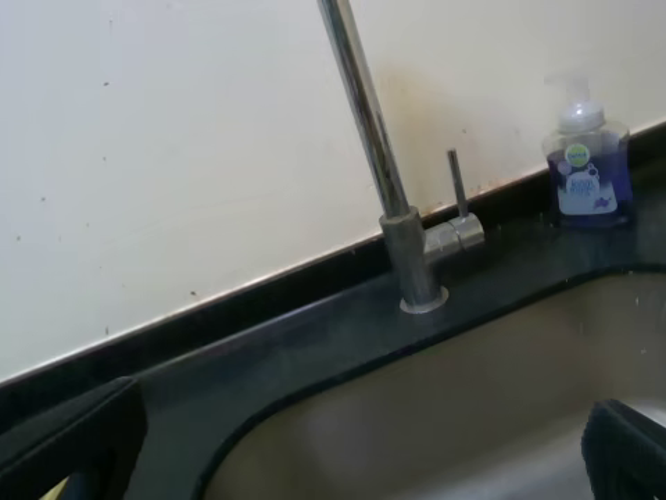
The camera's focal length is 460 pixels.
**how far away is pixel x=249, y=36 from the camera in this shot
Tell me briefly.**
443 millimetres from the camera.

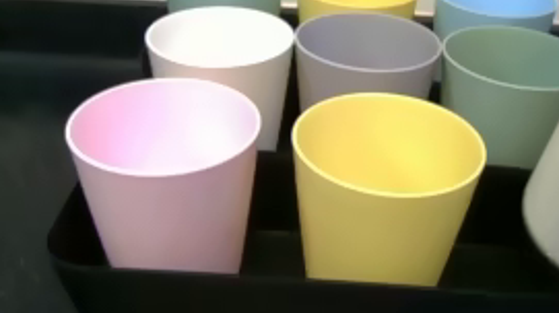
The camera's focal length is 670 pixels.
**how far away is pixel x=44, y=171 from the camera in this shot
Tell me briefly.**
399 millimetres from the camera.

